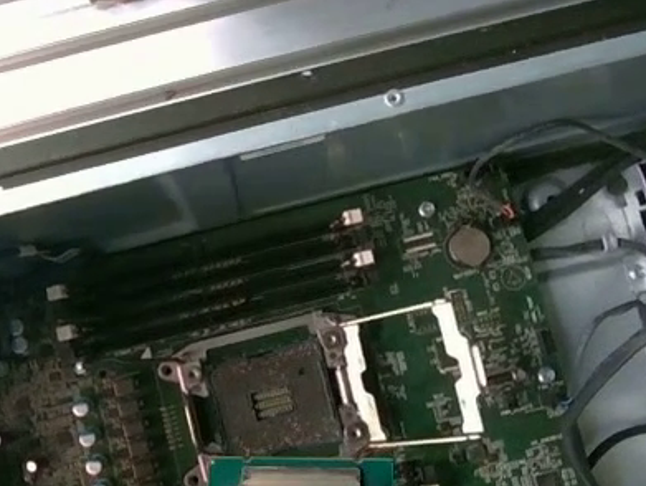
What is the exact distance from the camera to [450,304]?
1.085 ft

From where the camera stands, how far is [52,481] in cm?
30.5

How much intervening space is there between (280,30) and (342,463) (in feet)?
0.881

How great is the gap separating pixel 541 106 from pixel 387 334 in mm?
126

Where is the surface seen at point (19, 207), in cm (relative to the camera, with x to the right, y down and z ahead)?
(-8.5, -1.0, 17.8)

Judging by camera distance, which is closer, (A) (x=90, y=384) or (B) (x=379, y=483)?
(B) (x=379, y=483)

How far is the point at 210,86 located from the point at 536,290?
7.96 inches

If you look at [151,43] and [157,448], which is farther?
[151,43]

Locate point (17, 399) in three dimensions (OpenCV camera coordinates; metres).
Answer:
(-0.152, 0.078, 0.309)

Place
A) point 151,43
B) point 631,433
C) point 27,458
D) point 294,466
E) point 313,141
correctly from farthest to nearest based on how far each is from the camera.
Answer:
point 151,43 → point 631,433 → point 27,458 → point 313,141 → point 294,466

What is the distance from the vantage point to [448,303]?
1.084 ft

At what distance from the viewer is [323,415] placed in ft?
1.035

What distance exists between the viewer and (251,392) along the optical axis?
31.6 cm

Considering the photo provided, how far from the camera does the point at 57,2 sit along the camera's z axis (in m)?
0.364

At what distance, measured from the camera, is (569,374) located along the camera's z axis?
0.344 metres

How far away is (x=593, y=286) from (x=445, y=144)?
0.127 metres

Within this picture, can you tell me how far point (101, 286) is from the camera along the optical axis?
1.049 ft
